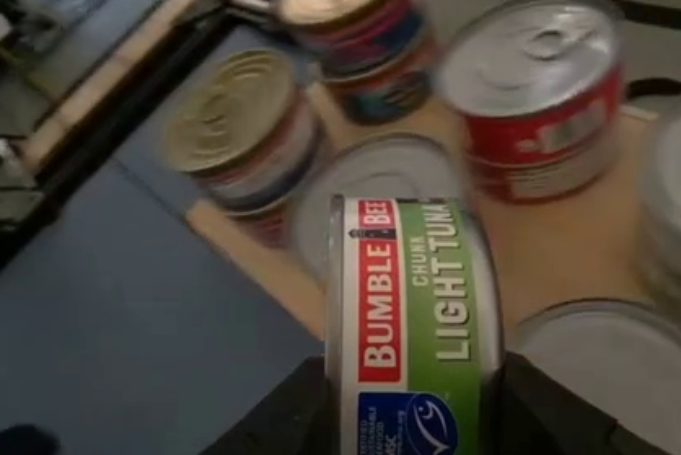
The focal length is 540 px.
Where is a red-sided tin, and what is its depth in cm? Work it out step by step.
Location: (541, 93)
Edge pixels: (437, 81), (621, 75)
Apparent size = sqrt((621 - 437)**2 + (81 - 75)**2) = 184 px
Physical size ~ 7.9 cm
Depth = focal length * physical size / apparent size = 540 * 7.9 / 184 = 23.2 cm
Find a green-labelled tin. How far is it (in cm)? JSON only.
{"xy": [411, 372], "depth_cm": 9.4}
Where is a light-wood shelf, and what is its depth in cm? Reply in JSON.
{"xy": [592, 251], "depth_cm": 25.1}
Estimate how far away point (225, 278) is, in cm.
40.8
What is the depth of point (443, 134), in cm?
32.3
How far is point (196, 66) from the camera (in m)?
0.567
